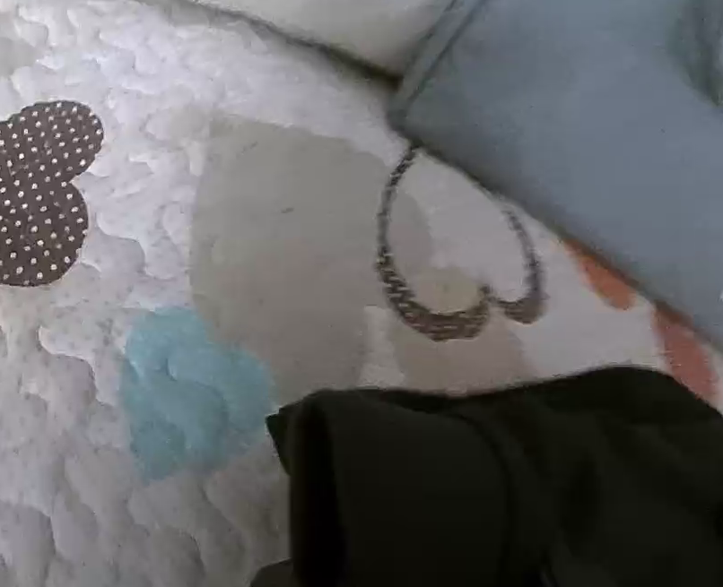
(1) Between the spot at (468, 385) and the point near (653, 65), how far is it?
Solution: approximately 21.1cm
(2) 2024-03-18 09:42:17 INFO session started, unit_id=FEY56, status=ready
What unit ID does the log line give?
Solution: The unit ID is FEY56.
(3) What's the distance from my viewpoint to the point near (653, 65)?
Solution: approximately 26.1cm
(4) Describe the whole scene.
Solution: The photo looks down at a pale quilted cover printed with rounded shapes in colours such as grey-beige, light blue and orange. A smooth blue-grey item lies across the upper right, and a dark item covers part of the bottom right.
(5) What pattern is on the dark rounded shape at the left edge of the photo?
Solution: It is covered in small white dots.
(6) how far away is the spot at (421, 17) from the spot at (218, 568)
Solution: approximately 25.3cm
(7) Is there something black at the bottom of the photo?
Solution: Yes, there is a black item at the bottom, toward the right.
